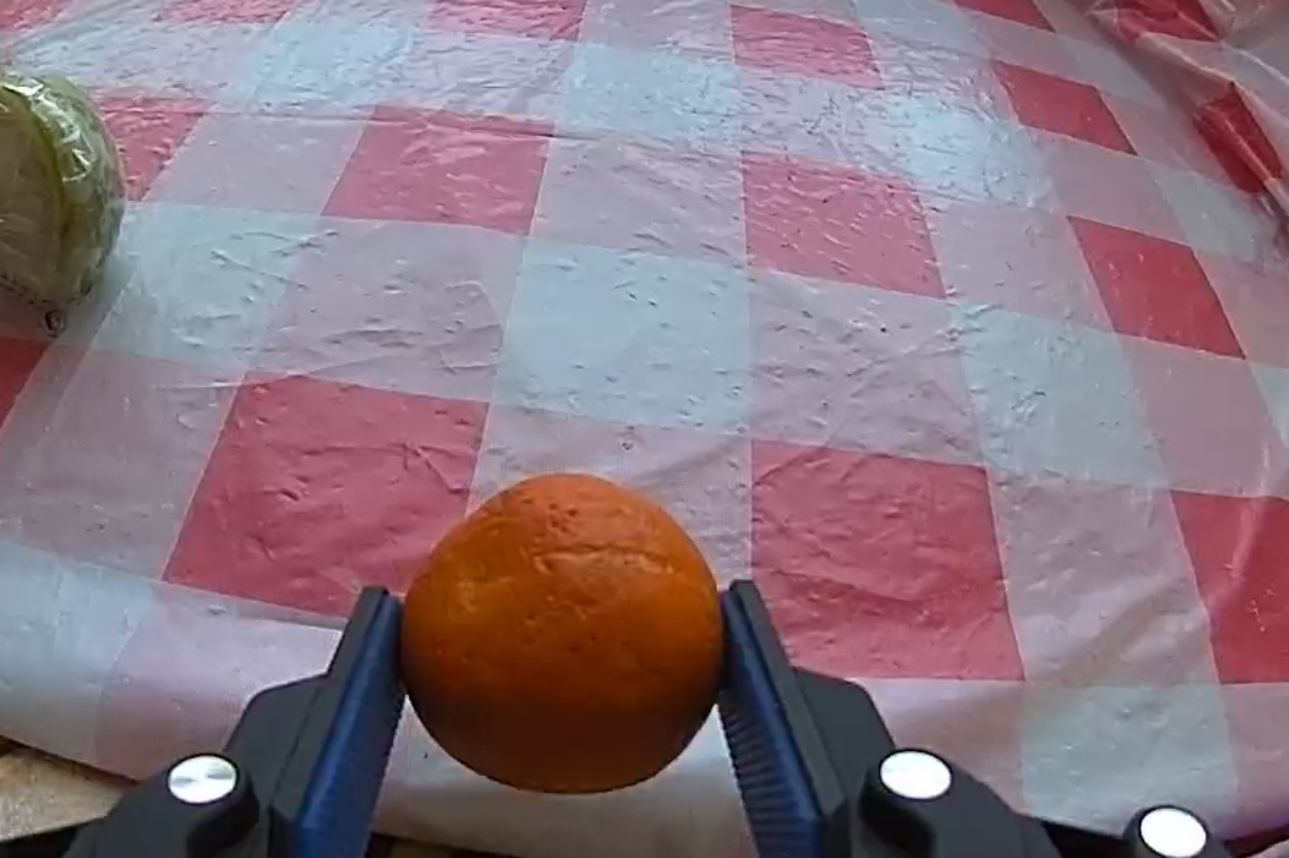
Operator: Judging by the image, how wide do you think the small orange fruit located at (562, 617) is?
Robot: Roughly 39 mm
Operator: Would you say the small orange fruit located at (562, 617) or the cloth located at (874, 116) is farther from the camera?
Robot: The cloth
